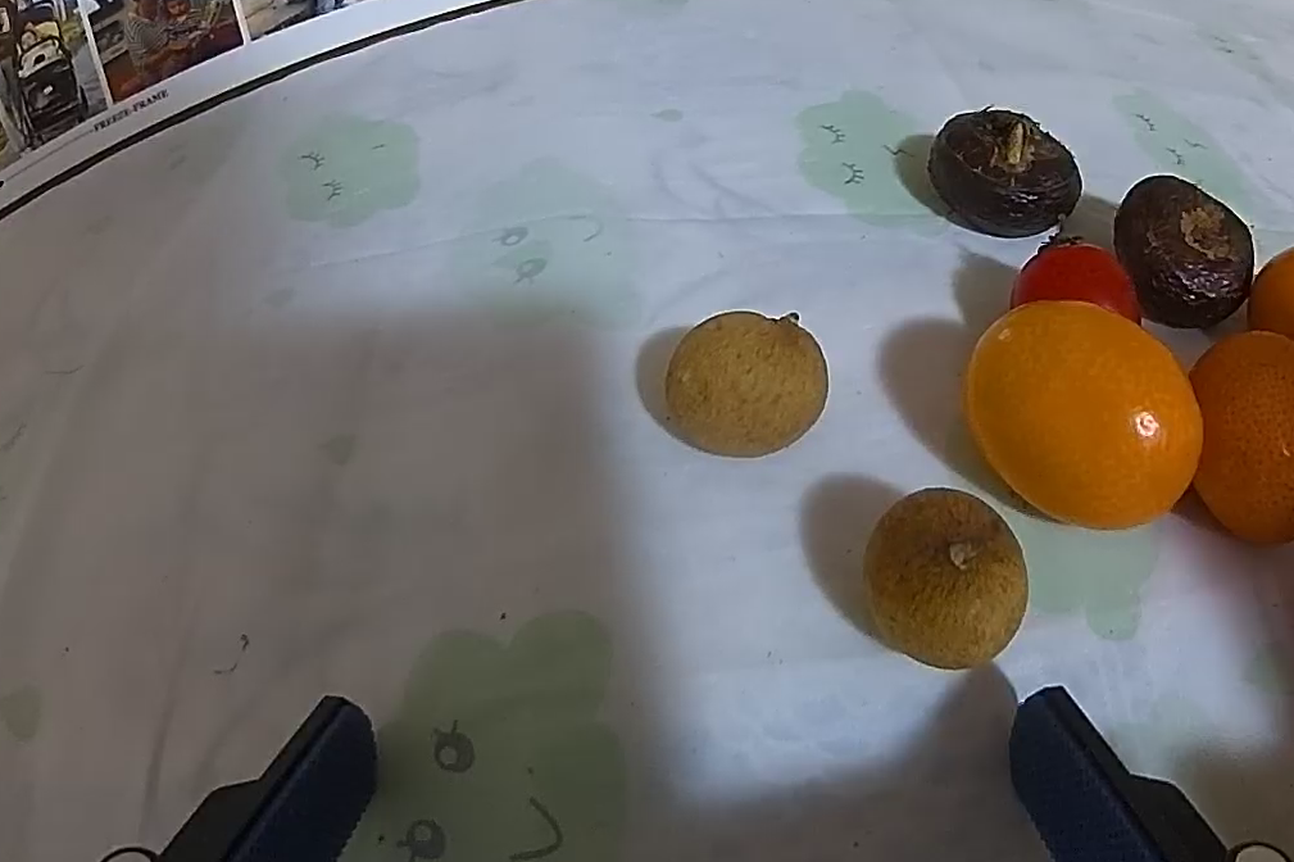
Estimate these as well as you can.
Suppose the robot picks up the red tomato at x=1072, y=271, then the small yellow-brown fruit at x=745, y=388. Which way does its hand move between the picks, right or left? -> left
Suppose you trimmed away the right half of the picture. Would most of the red tomato at x=1072, y=271 remain? -> no
If a printed copy of the photo were rotated by 180 degrees once, where would the large orange at x=1080, y=411 be, left or right? -> left
With scissors working down from the picture's top, which of the red tomato at x=1072, y=271 or the large orange at x=1080, y=411 do they reach first? -> the red tomato
Reading across the image the way English is read, which one comes earlier, the large orange at x=1080, y=411 or the small yellow-brown fruit at x=745, y=388? -> the small yellow-brown fruit
